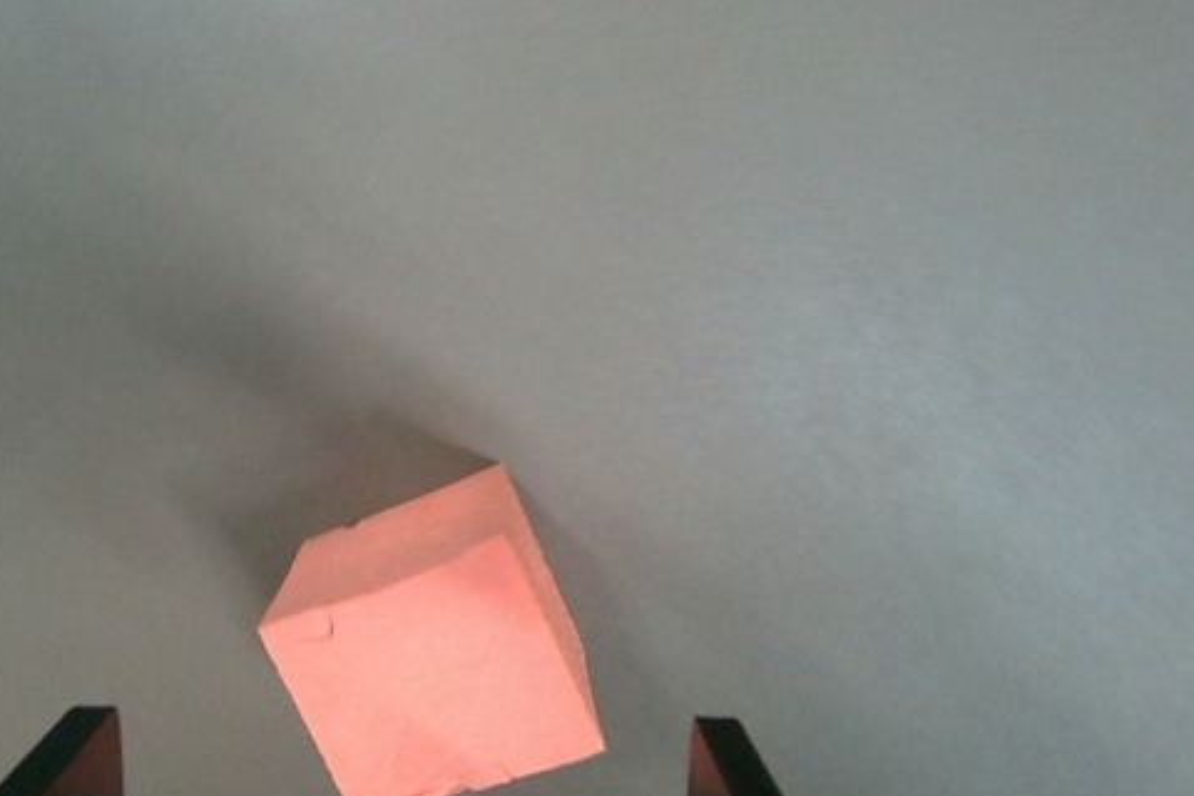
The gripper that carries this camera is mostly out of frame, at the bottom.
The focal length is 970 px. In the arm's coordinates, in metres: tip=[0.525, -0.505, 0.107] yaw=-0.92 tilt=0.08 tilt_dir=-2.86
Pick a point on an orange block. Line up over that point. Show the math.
Orange block: at (431, 645)
Going straight down, the gripper lands at: (428, 649)
Error right in the image ≈ 0.001 m
Error up in the image ≈ 0.001 m
Image right, in the arm's axes = (cos(yaw), sin(yaw)) = (cos(-0.92), sin(-0.92)) = (0.606, -0.796)
Image up, in the arm's axes = (-sin(yaw), cos(yaw)) = (0.796, 0.606)
Move = error right · image right + error up · image up = 0.001 · (0.606, -0.796) + 0.001 · (0.796, 0.606) = (0.001, 0.000) m
New position = tip + move = (0.525, -0.505) + (0.001, 0.000) = (0.526, -0.505) m
Length of the move = √(0.001² + 0.000²) = 0.001 m
Lined up before the move (within 0.02 m)? 0.001 < 0.02, so yes
